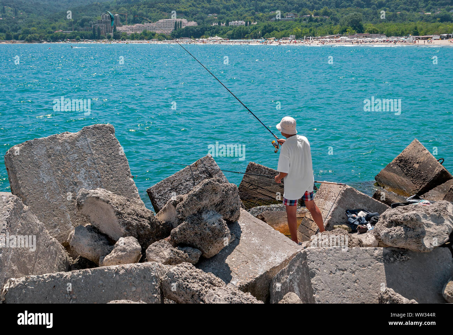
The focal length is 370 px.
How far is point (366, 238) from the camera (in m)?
4.180
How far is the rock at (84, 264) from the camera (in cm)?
423.8
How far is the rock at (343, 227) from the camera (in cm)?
526.6
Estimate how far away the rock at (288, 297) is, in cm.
319.3
